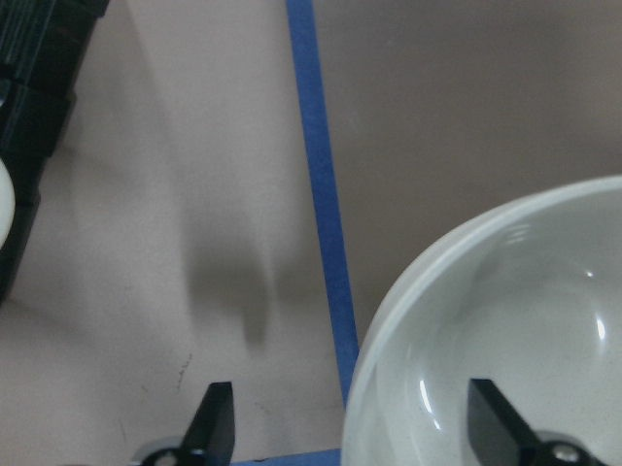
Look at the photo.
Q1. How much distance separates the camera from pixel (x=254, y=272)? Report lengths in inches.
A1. 7.3 in.

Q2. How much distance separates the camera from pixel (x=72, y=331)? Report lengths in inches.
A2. 7.3 in.

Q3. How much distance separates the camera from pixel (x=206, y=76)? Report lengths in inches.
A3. 6.8 in.

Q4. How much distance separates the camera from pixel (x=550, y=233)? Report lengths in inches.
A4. 7.3 in.

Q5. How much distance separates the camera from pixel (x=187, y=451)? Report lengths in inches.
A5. 4.3 in.

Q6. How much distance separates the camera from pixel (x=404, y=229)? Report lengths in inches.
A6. 7.2 in.

